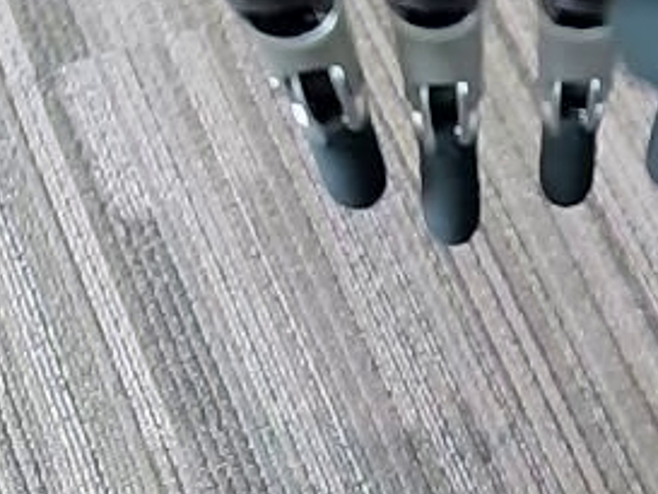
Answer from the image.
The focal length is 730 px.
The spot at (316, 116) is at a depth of 176 mm.
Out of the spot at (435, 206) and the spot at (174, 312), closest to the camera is the spot at (435, 206).
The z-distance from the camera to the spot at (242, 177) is 471 mm.
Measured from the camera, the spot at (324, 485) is 402 mm away.
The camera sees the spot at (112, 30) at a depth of 505 mm.
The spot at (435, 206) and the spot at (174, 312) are 296 mm apart.
